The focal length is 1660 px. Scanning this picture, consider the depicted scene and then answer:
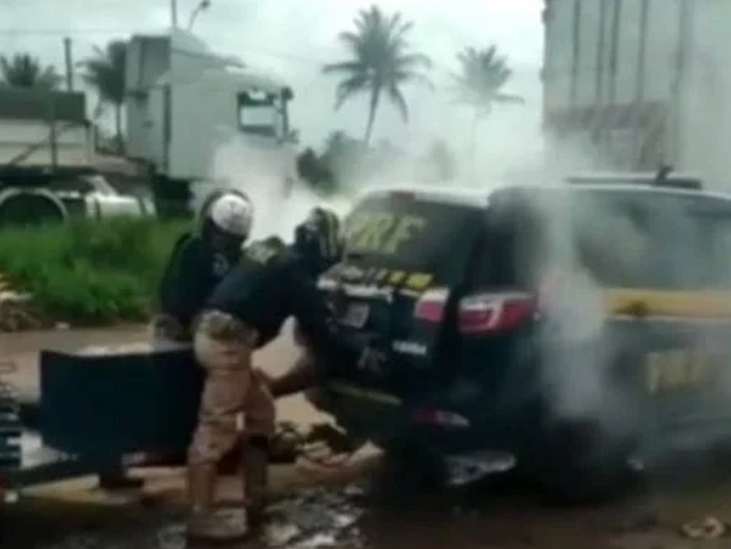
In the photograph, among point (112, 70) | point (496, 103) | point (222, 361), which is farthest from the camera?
point (112, 70)

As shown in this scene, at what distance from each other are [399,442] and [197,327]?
1.25 m

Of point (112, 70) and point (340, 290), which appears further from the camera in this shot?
point (112, 70)

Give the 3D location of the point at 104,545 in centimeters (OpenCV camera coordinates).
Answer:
(-121, 125, 771)

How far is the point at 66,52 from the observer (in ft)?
162

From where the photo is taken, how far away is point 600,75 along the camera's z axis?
14263 millimetres

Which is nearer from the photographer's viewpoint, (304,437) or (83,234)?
(304,437)

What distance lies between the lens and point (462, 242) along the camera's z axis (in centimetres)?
817

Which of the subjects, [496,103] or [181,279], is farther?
[496,103]

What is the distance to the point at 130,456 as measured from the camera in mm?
7689

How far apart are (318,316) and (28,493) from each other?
1.93 metres

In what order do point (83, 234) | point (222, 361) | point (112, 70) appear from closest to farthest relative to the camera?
point (222, 361)
point (83, 234)
point (112, 70)

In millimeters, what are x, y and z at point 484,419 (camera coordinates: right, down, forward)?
(576, 702, 8054)

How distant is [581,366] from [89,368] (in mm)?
2450

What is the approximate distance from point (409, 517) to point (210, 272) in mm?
1602

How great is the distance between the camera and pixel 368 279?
8445 millimetres

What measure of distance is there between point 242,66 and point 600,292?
19.8m

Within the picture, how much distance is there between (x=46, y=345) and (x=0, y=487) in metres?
8.55

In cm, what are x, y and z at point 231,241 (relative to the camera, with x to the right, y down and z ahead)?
(-65, -16, 808)

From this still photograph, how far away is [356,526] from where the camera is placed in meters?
8.18

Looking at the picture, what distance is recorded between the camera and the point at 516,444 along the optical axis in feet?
27.1

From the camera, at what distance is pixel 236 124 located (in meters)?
26.4

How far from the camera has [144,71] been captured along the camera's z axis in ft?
96.3
